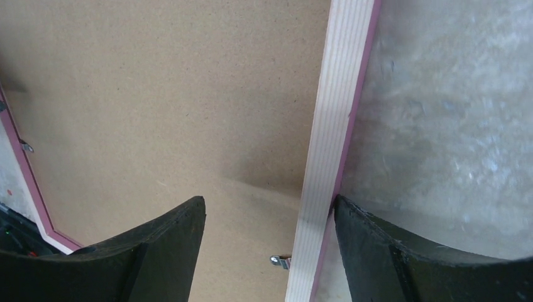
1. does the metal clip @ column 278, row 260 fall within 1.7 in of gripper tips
No.
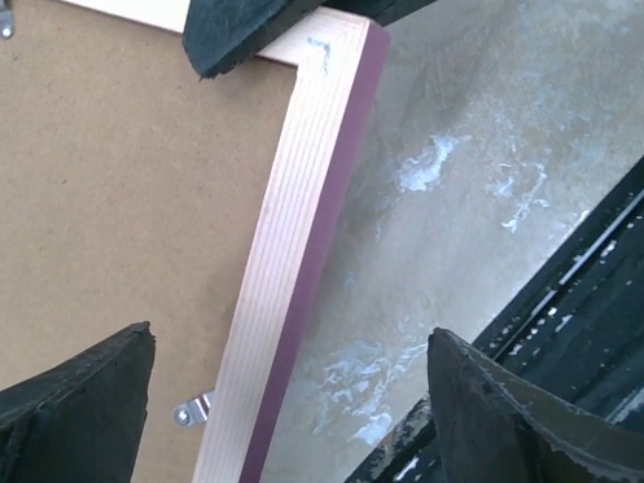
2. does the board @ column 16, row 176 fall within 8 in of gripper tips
Yes.
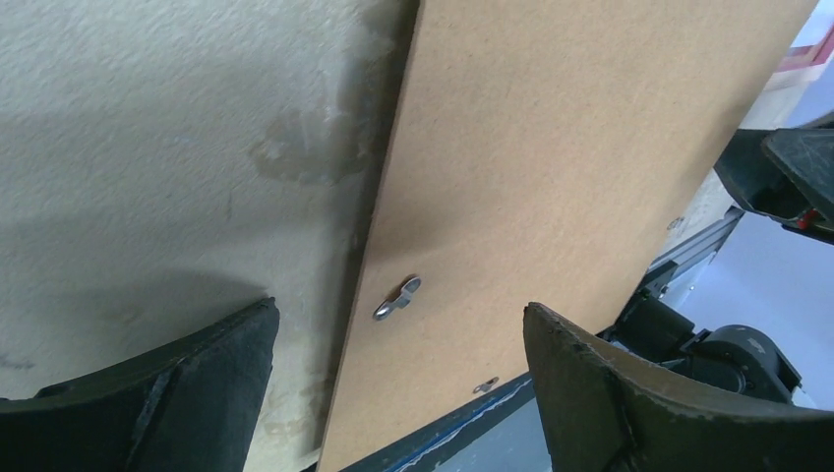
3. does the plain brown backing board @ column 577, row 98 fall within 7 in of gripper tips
Yes.
